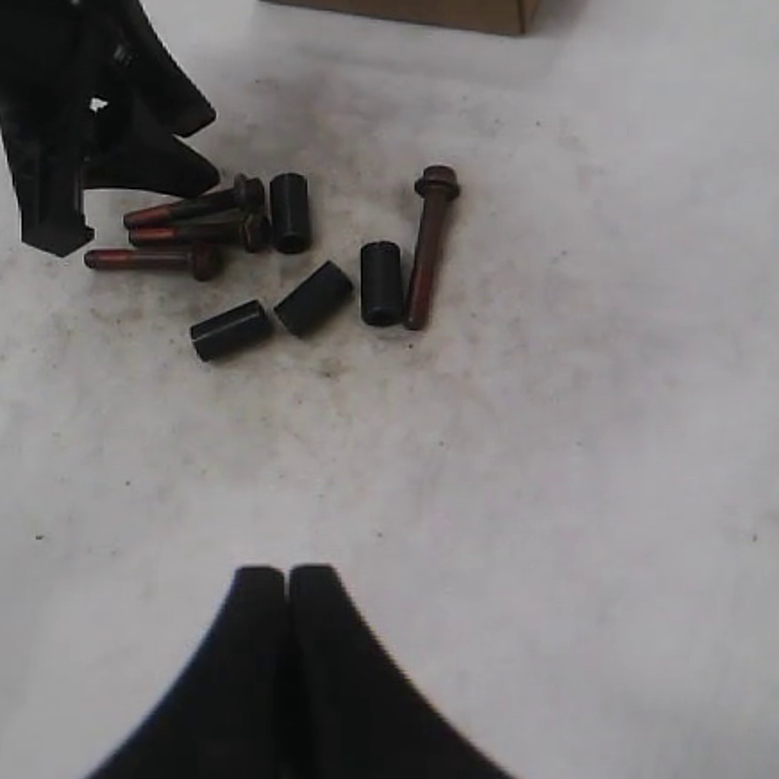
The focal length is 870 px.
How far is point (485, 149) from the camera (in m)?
0.403
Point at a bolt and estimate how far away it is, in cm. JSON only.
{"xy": [440, 188], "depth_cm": 38.9}
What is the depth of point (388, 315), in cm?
37.7
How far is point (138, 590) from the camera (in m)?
0.376
